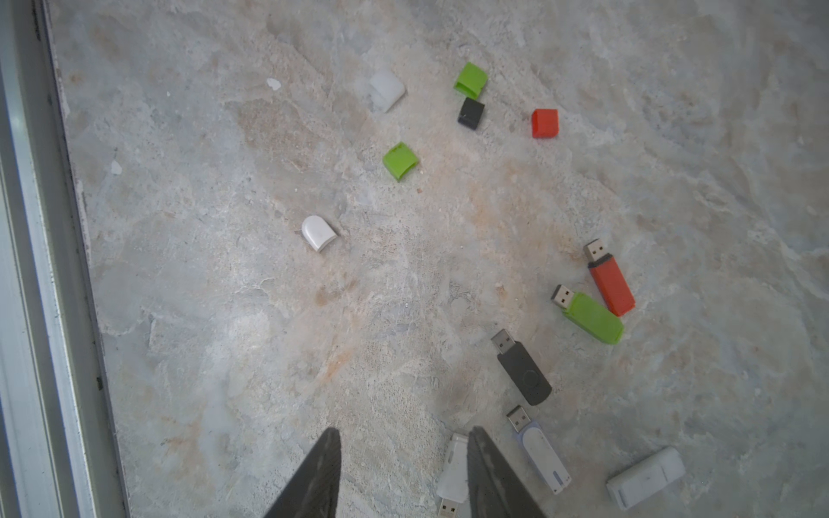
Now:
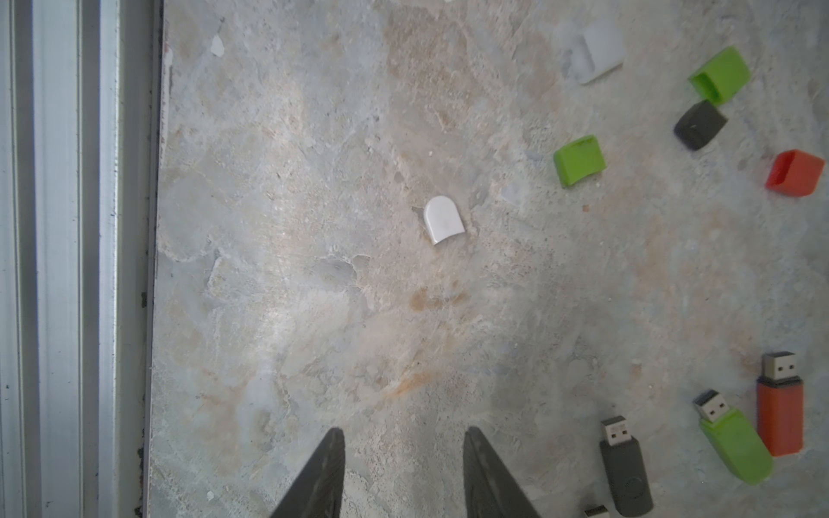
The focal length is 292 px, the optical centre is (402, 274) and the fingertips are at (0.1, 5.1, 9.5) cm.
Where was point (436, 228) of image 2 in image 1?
[315, 240]
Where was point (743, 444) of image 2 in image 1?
[593, 316]
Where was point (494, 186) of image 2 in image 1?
[349, 197]
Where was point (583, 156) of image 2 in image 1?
[399, 156]
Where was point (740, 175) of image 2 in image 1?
[514, 135]
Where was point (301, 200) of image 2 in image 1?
[208, 255]
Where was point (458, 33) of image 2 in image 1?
[290, 107]
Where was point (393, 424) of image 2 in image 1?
[333, 403]
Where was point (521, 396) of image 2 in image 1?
[425, 343]
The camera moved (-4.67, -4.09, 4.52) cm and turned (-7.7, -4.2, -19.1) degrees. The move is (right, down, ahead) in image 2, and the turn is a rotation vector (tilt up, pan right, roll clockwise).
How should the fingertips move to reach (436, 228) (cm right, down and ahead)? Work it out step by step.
In image 1: (315, 240)
Lens distortion: small
Corrected for the turn = (315, 240) rotated by (7.7, 4.2, 19.1) degrees = (358, 177)
Parallax in x = 358 - 436 = -78 px
Pixels from centre = 358 - 402 = -44 px
Depth = (focal length * move right - pixels from centre * move ahead) / parallax = (292 * (-4.67) - (-44) * 4.52) / (-78) = (-1363.64 - (-198.88)) / (-78) = -1164.76 / (-78) = 14.9 cm
Right of the camera ~ 1.7 cm
Down from the camera ~ -2.2 cm
From the fingertips = (right, down, depth) - fingertips = (1.7, -2.2, 14.9) - (0.1, 5.1, 9.5) = (1.6, -7.3, 5.4) cm
Between the fingers? no
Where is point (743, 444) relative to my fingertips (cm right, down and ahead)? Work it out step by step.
In image 1: (593, 316)
Lens distortion: small
Corrected for the turn = (593, 316) rotated by (7.7, 4.2, 19.1) degrees = (601, 343)
Parallax in x = 601 - 743 = -142 px
Pixels from centre = 601 - 402 = 199 px
Depth = (focal length * move right - pixels from centre * move ahead) / parallax = (292 * (-4.67) - 199 * 4.52) / (-142) = (-1363.64 - 899.48) / (-142) = -2263.12 / (-142) = 15.9 cm
Right of the camera ~ 18.7 cm
Down from the camera ~ 8.6 cm
From the fingertips = (right, down, depth) - fingertips = (18.7, 8.6, 15.9) - (0.1, 5.1, 9.5) = (18.6, 3.5, 6.4) cm
Between the fingers? no
